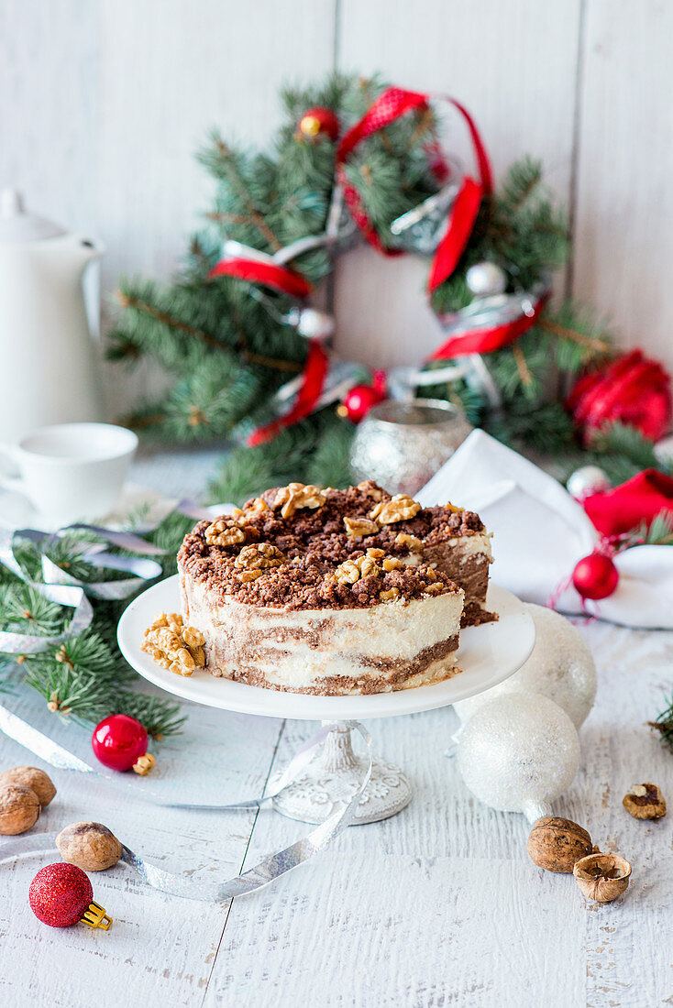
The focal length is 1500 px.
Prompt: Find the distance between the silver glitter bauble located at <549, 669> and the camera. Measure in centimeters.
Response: 94.6 centimeters

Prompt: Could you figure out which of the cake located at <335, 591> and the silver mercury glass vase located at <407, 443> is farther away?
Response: the silver mercury glass vase

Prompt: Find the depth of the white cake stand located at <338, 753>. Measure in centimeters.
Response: 92.9 centimeters

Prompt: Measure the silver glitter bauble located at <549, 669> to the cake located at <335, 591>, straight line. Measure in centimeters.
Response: 18.4 centimeters

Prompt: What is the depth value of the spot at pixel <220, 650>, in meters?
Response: 0.856 meters

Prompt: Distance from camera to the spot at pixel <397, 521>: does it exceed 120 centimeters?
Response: nope

